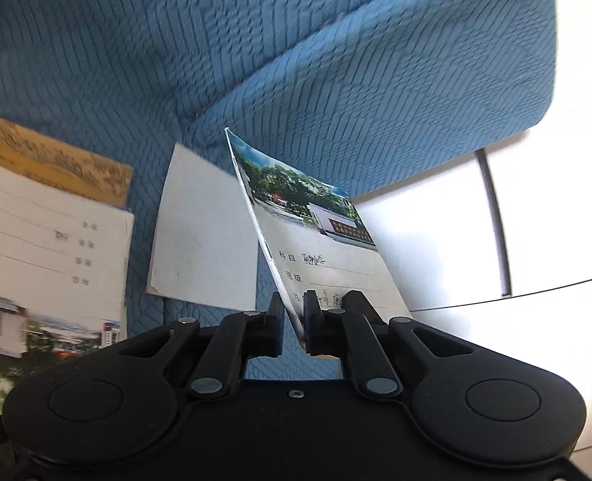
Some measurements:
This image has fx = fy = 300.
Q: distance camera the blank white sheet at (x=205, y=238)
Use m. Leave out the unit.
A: 0.375
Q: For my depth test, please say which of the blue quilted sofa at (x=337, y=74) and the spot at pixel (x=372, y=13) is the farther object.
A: blue quilted sofa at (x=337, y=74)
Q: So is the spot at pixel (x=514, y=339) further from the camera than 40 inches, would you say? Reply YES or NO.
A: NO
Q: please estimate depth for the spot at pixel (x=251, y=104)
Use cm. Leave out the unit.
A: 33.1
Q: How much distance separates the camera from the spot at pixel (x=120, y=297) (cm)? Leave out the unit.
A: 23.1
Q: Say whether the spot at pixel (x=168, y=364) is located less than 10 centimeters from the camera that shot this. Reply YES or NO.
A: YES
